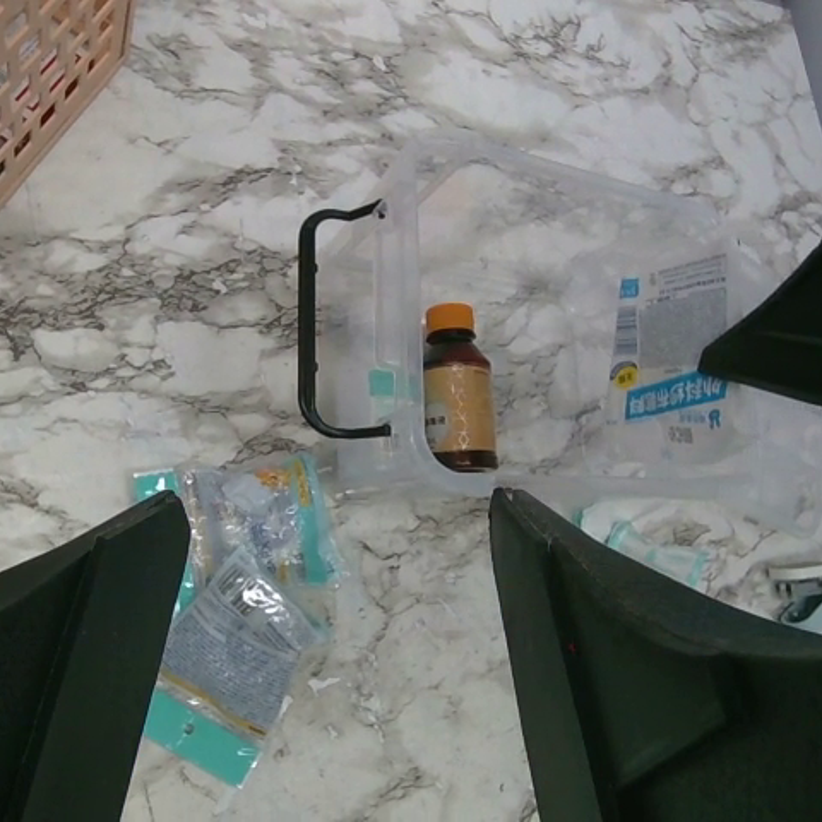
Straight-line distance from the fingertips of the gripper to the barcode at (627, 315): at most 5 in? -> no
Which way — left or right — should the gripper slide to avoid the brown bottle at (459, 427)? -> left
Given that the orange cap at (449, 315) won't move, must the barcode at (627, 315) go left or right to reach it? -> left
